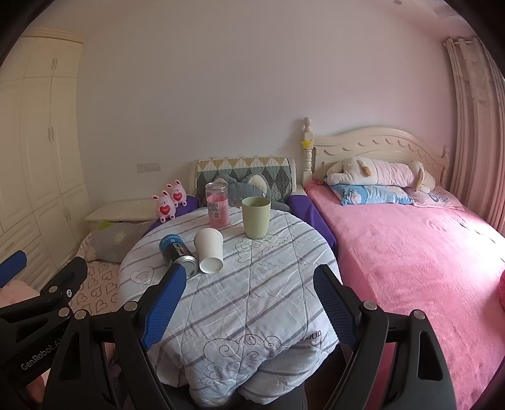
Does the pale green cup at pixel [255, 208] exceed the width that fits between gripper fingers opened to 5.2 cm?
A) Yes
B) No
A) Yes
To get to the pale green cup at pixel [255, 208], must the can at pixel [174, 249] move right or left in the picture?
A) left
B) right
B) right
